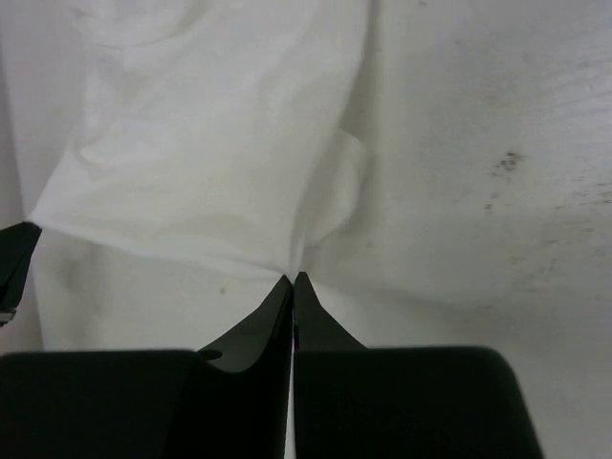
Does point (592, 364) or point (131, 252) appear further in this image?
point (131, 252)

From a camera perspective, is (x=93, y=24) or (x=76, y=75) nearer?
(x=93, y=24)

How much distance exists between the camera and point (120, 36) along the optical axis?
1.060 ft

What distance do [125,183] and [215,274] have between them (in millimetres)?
127

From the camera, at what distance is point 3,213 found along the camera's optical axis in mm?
656

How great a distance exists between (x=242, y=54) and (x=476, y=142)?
0.152 meters

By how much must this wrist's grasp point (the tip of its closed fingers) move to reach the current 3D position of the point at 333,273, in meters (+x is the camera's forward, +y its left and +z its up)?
(0.053, -0.019, -0.002)

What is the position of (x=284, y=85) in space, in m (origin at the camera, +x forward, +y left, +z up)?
(0.208, 0.013, 0.082)

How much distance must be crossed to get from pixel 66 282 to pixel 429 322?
510 mm

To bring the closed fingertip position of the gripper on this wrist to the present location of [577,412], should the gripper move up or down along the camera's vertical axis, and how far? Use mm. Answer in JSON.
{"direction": "down", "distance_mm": 46}

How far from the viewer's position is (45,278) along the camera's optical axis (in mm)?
571

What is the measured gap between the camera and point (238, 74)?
23.2cm

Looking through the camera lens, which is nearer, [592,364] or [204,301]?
[592,364]

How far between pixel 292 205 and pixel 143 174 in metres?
0.164

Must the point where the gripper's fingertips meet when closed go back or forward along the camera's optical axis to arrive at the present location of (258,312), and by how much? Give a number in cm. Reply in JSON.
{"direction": "back", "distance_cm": 4.5}

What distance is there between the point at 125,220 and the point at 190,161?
9.7 centimetres

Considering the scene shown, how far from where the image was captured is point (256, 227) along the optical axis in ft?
0.770

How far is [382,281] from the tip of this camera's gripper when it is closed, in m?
0.053

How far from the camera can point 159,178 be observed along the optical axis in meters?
0.299

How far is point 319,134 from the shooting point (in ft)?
0.641

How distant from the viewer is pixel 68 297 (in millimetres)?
507

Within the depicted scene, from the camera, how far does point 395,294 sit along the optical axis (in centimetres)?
17.9

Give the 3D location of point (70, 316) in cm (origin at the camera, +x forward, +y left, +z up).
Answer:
(50.9, 32.4, -11.4)

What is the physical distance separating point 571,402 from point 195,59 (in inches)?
11.00

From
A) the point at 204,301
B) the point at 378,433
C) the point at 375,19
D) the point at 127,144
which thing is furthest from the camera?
the point at 127,144

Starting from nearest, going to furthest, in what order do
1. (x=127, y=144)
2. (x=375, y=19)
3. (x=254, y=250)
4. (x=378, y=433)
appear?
1. (x=378, y=433)
2. (x=375, y=19)
3. (x=254, y=250)
4. (x=127, y=144)

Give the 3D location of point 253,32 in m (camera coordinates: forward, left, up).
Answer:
(0.219, 0.032, 0.117)
